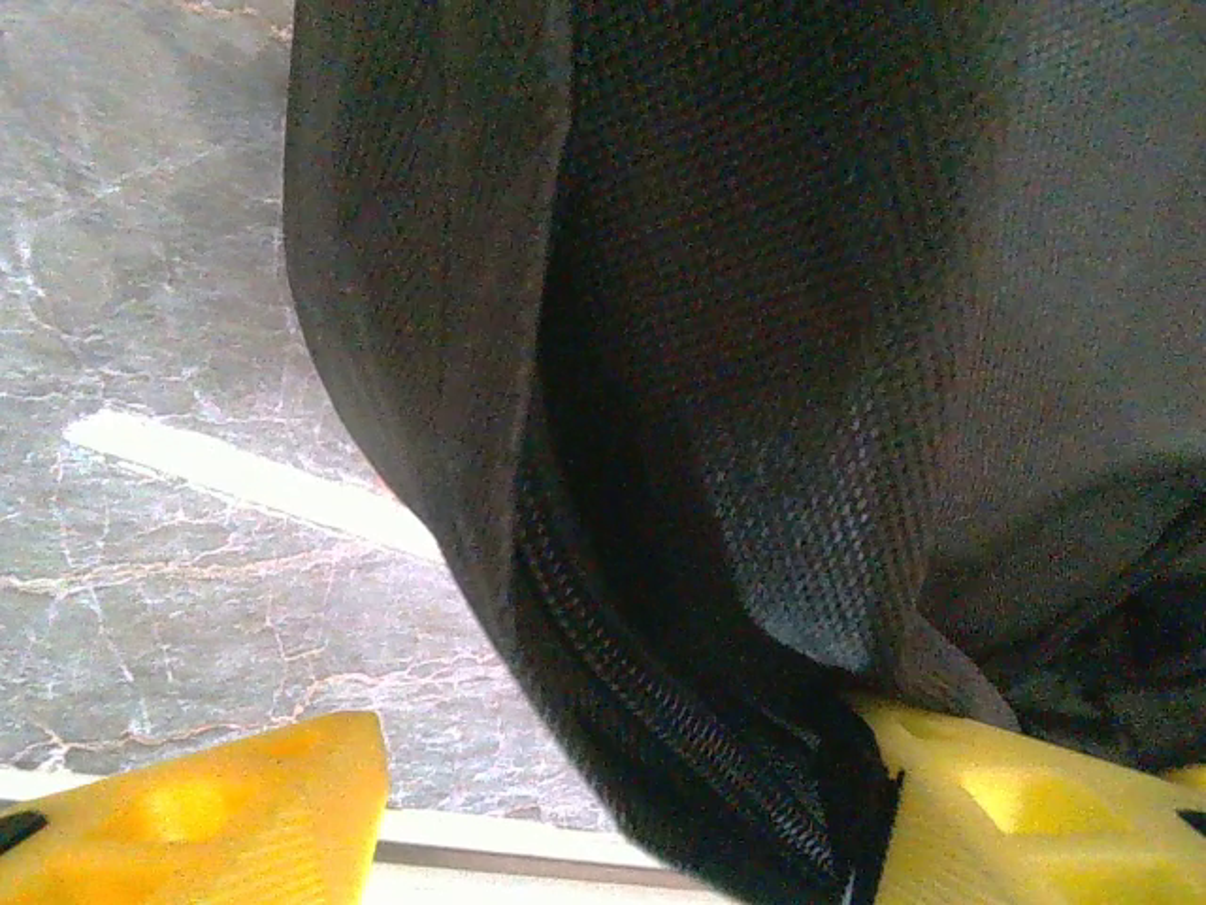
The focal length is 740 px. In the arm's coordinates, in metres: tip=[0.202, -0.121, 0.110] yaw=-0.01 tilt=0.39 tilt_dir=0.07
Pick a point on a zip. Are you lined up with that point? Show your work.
Zip: pixel (622, 696)
Spot straight below the gripper: (603, 728)
Error right in the image ≈ -0.001 m
Error up in the image ≈ 0.012 m
Image right, in the arm's axes = (cos(yaw), sin(yaw)) = (cos(-0.01), sin(-0.01)) = (1.000, -0.010)
Image up, in the arm's axes = (-sin(yaw), cos(yaw)) = (0.010, 1.000)
Move = error right × image right + error up × image up = -0.001 × (1.000, -0.010) + 0.012 × (0.010, 1.000) = (-0.001, 0.012) m
Target = tip + move = (0.202, -0.121) + (-0.001, 0.012) = (0.201, -0.109) m
Distance to move = √((-0.001)² + 0.012²) = 0.012 m
Lined up (within 0.02 m)? 0.012 < 0.02, so yes
